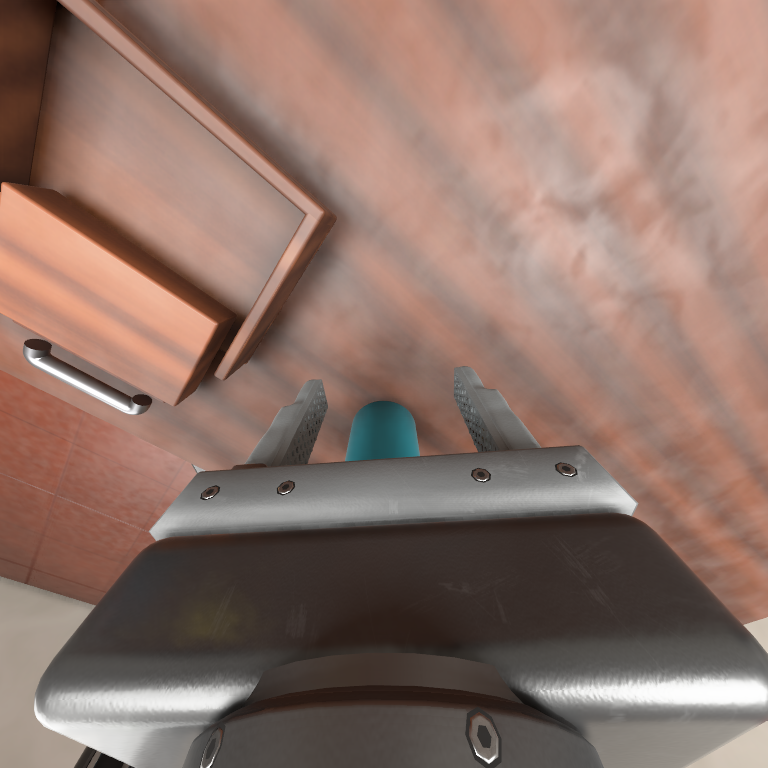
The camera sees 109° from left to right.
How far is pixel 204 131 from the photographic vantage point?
14.9 centimetres

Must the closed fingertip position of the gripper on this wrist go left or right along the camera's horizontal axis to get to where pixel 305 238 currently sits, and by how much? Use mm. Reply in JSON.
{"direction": "left", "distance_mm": 44}

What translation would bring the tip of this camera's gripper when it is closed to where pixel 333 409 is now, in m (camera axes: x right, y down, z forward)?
(-0.047, 0.020, 0.071)

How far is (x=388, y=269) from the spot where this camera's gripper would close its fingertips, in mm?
82

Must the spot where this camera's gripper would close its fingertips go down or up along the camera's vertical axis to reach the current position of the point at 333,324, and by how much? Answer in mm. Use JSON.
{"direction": "up", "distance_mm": 46}

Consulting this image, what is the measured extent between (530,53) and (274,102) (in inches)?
5.24

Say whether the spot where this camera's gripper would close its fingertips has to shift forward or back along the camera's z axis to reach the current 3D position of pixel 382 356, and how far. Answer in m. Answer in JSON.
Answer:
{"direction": "forward", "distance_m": 0.048}

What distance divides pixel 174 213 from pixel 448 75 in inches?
6.85

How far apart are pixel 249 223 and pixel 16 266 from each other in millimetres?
134

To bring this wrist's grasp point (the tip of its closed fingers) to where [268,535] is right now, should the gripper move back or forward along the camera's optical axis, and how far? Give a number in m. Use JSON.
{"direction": "back", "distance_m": 0.105}

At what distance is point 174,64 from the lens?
0.454ft

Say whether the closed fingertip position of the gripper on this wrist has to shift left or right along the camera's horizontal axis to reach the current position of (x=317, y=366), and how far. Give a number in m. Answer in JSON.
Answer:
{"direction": "left", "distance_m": 0.056}

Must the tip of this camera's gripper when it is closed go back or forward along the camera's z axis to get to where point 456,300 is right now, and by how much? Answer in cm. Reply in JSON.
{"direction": "forward", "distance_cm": 2.7}

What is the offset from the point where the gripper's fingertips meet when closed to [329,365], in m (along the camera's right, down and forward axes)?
(-0.046, -0.017, 0.052)

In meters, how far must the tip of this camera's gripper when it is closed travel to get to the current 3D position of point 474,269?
0.100

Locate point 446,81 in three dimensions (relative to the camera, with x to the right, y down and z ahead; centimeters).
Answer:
(3.2, -15.7, 14.0)

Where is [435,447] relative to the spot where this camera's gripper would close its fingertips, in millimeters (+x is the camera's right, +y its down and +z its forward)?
(46, 57, 90)

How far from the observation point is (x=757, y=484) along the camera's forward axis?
0.270 meters

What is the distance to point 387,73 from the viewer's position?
0.139m

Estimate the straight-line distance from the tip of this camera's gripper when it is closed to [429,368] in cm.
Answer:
6.4
